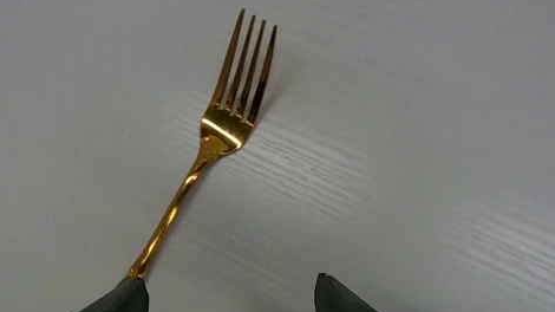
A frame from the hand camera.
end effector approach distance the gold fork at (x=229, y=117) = 109mm.
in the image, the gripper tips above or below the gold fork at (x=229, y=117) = Below.
